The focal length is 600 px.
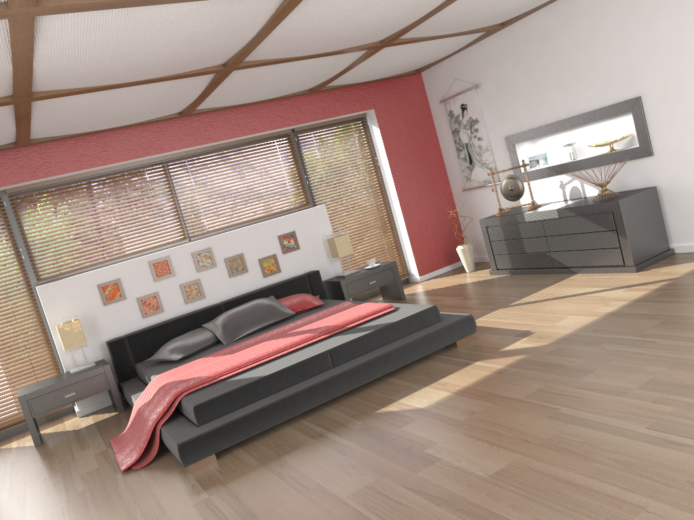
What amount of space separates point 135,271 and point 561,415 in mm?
4089

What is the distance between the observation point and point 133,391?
191 inches

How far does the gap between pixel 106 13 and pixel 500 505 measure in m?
2.74

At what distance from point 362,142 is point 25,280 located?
3.82m

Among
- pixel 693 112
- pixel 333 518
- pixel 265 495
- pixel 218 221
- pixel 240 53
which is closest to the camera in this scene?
pixel 333 518

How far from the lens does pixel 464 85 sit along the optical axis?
6732mm

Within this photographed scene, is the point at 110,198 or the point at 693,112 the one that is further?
the point at 110,198

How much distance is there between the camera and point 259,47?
4.11m

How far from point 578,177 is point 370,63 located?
2.15m

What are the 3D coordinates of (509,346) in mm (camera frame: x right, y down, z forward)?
(1069, 569, 3960)

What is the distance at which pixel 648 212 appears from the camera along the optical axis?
5.01 meters

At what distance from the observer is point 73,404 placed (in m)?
5.55

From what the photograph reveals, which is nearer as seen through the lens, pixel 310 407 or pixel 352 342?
pixel 310 407

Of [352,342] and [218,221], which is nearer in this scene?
[352,342]

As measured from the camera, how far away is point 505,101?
20.6ft

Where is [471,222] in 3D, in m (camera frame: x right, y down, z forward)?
(1.51, -0.46, 7.31)

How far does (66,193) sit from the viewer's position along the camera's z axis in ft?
18.2

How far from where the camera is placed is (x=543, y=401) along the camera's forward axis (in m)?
2.98

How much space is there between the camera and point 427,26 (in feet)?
15.9

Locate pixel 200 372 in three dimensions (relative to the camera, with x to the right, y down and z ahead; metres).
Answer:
(-0.99, 0.76, 4.06)

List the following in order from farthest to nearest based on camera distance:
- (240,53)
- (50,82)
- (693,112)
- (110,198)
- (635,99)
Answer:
(110,198), (635,99), (693,112), (240,53), (50,82)

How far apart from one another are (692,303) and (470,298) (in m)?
2.09

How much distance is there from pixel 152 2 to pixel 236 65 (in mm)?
1561
